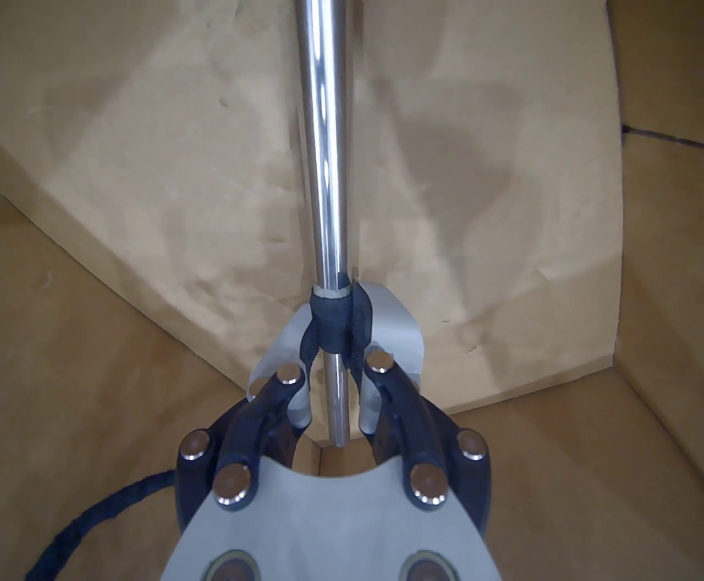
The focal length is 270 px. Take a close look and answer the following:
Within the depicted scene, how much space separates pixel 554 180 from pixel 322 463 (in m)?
0.244

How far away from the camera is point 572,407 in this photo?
6.27 inches

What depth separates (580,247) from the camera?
4.41 inches

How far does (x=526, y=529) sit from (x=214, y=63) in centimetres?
24.8

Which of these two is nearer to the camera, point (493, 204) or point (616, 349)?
point (493, 204)

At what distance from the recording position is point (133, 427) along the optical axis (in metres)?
0.119

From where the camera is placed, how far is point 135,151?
9.0cm

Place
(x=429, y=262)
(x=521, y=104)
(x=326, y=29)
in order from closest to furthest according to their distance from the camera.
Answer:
(x=326, y=29), (x=521, y=104), (x=429, y=262)

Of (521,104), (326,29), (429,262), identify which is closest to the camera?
(326,29)

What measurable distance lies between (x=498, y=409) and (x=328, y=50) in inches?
8.49

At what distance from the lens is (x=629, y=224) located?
0.321 feet

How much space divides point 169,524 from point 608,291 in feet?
0.786

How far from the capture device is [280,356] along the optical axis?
95mm

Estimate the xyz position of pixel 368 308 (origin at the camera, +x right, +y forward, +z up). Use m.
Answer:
(0.008, 0.097, -0.007)

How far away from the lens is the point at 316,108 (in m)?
0.070

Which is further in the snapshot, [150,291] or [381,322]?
[150,291]

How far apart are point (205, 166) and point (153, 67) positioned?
1.26 inches

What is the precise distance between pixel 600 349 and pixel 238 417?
0.199 metres

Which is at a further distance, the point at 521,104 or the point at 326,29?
the point at 521,104

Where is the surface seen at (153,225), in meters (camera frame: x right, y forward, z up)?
(-0.080, 0.107, 0.027)

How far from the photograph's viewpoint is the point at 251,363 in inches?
6.30

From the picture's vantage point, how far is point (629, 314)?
122mm

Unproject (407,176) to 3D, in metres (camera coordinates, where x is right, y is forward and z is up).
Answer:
(0.023, 0.096, 0.042)
